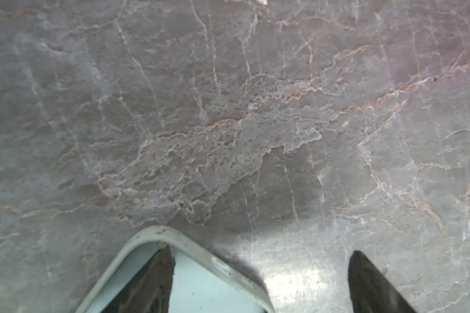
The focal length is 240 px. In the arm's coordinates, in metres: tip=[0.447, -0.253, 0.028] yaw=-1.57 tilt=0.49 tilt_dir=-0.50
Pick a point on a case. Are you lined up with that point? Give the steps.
Case: pixel (213, 299)
Going straight down, the gripper lands at: (249, 239)
Error right in the image ≈ -0.017 m
Error up in the image ≈ -0.024 m
Image right, in the arm's axes = (cos(yaw), sin(yaw)) = (cos(-1.57), sin(-1.57)) = (0.001, -1.000)
Image up, in the arm's axes = (-sin(yaw), cos(yaw)) = (1.000, 0.001)
Move = error right · image right + error up · image up = -0.017 · (0.001, -1.000) + (-0.024) · (1.000, 0.001) = (-0.024, 0.017) m
New position = tip + move = (0.447, -0.253) + (-0.024, 0.017) = (0.423, -0.236) m
Length of the move = √((-0.024)² + 0.017²) = 0.029 m
Lined up (within 0.02 m)? 0.029 ≥ 0.02, so no
